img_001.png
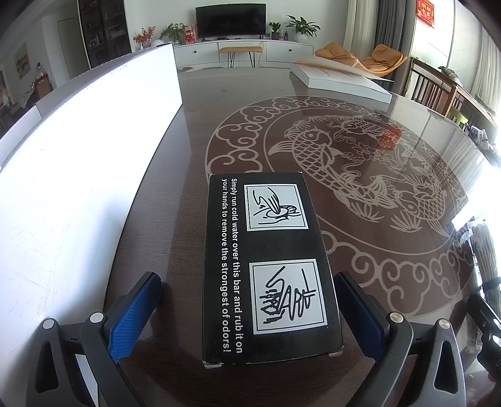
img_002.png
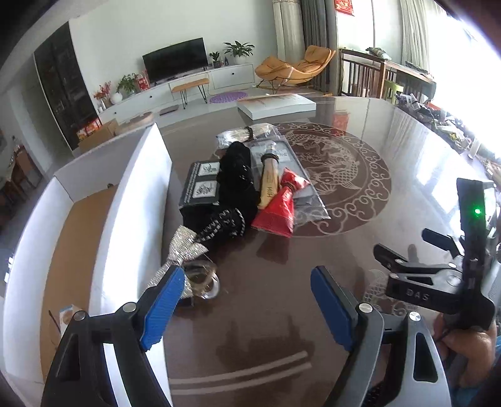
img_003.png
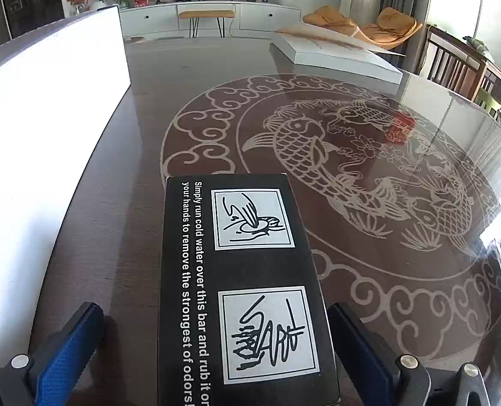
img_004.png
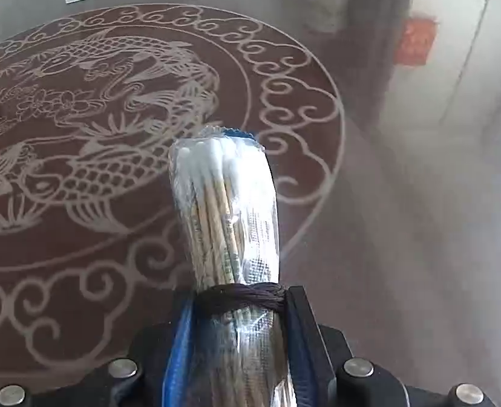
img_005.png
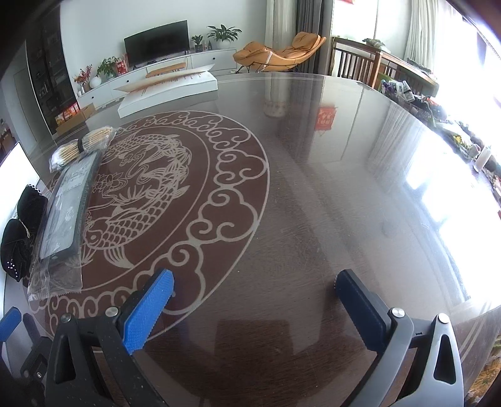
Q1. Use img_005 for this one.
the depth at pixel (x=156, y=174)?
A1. Roughly 16.8 cm from the viewpoint.

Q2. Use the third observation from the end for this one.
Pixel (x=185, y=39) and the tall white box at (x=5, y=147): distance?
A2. It comes to 45.1 cm.

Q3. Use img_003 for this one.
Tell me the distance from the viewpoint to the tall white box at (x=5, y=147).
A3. I'd say 7.6 cm.

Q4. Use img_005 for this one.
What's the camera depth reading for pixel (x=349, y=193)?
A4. It's 15.4 cm away.

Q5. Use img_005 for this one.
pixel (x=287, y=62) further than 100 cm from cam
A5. Yes.

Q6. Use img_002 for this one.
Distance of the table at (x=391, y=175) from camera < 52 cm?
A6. Yes.

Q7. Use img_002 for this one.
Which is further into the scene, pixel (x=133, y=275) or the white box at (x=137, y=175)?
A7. The white box at (x=137, y=175) is further away.

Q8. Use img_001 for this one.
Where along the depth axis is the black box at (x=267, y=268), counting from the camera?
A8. Close to 8.7 cm.

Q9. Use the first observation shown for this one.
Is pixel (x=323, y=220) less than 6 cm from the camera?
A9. No.

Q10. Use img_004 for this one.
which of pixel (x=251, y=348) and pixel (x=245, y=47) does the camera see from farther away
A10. Pixel (x=245, y=47) is farther.

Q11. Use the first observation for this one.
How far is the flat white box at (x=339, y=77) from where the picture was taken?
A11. Around 34.0 cm.

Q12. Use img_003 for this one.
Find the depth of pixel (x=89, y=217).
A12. That's 14.1 cm.

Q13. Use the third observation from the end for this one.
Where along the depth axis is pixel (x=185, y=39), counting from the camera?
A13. Roughly 42.4 cm from the viewpoint.

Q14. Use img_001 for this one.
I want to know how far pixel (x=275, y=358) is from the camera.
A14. 5.8 cm or so.

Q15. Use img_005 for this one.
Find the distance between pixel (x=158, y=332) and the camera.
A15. 9.0 cm, roughly.

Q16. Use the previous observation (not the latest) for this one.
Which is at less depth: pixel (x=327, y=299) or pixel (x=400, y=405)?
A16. Should be pixel (x=400, y=405).

